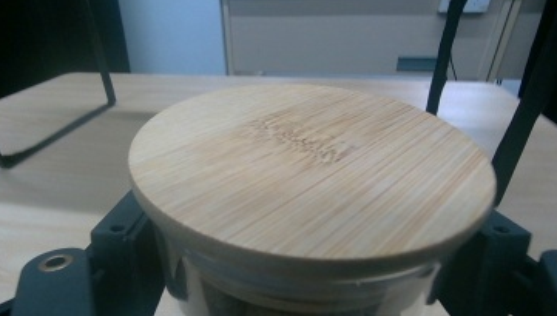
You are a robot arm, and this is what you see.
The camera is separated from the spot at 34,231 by 25 cm.
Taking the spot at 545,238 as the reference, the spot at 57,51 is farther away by 121 cm.
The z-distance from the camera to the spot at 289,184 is 6 cm.
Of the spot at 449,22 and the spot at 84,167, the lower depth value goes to the spot at 84,167.
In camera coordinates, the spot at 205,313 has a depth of 6 cm.
